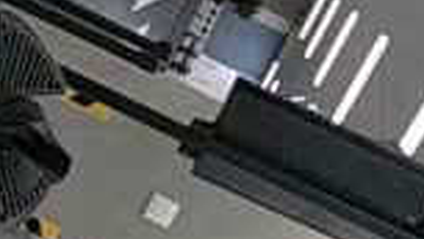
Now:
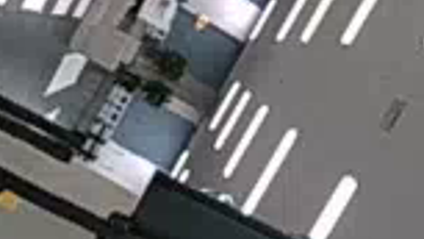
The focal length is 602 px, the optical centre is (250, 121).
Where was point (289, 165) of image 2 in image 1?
[380, 72]
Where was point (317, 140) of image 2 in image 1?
[409, 45]
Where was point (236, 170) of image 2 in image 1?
[327, 79]
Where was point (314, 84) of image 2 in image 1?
out of view
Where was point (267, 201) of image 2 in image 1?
[357, 110]
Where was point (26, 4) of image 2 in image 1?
out of view
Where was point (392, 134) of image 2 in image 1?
out of view
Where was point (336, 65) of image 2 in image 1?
out of view
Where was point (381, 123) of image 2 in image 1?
out of view
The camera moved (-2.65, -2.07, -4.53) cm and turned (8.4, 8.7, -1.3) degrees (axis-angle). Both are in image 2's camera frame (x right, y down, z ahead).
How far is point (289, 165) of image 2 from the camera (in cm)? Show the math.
Match in image 1: (380, 72)
Lens distortion: small
Corrected for the turn = (380, 72) rotated by (-8.4, -8.7, 1.3) degrees = (287, 163)
Parallax in x = 287 - 289 = -2 px, too small to triangulate
Depth ~ 601.8 cm
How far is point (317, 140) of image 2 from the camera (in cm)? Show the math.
Match in image 1: (409, 45)
Lens distortion: small
Corrected for the turn = (409, 45) rotated by (-8.4, -8.7, 1.3) degrees = (314, 137)
Parallax in x = 314 - 317 = -3 px, too small to triangulate
Depth ~ 563.5 cm
